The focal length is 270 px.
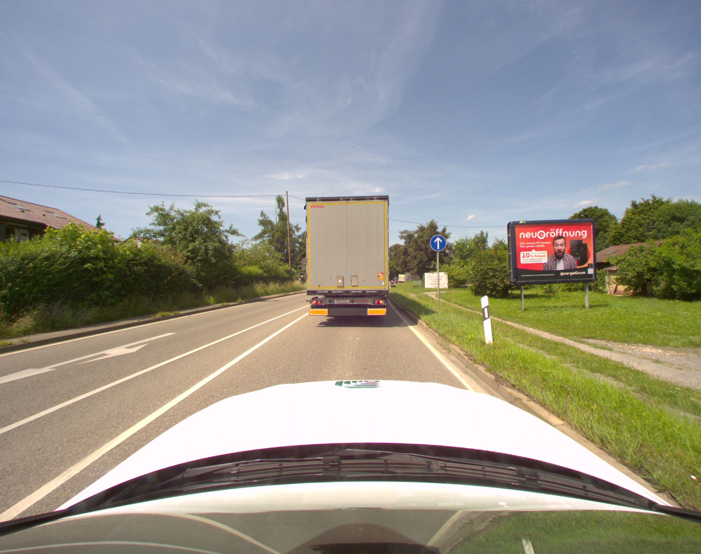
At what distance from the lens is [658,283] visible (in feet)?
49.4

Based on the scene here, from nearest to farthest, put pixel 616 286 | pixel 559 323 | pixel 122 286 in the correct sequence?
pixel 559 323
pixel 122 286
pixel 616 286

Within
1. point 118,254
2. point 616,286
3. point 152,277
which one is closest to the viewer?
point 118,254

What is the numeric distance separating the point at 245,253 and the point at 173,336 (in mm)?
19312

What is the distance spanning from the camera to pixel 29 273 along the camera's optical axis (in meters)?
7.95

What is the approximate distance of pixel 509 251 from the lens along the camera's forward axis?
12529mm

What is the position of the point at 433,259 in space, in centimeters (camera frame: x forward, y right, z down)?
(3534, 1072, -224)

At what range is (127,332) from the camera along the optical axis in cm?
823

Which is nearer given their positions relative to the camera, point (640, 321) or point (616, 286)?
point (640, 321)

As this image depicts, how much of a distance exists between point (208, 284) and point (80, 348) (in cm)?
1109

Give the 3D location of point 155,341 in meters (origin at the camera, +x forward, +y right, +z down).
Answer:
(6.80, -4.81, 1.56)

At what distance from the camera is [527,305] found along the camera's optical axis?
45.4 feet

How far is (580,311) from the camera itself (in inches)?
445

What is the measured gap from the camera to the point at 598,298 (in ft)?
51.6

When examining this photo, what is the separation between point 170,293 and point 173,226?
16.3ft

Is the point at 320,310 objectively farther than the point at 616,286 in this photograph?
No

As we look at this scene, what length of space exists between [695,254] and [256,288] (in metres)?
26.2

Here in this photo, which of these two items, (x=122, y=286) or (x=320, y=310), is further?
(x=122, y=286)

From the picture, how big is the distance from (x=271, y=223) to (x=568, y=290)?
35.8 metres

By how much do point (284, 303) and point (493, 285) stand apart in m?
13.6

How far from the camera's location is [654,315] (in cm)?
990

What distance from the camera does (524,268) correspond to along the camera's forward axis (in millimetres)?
12258

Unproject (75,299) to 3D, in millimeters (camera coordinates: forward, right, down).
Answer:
(9480, -9412, 753)
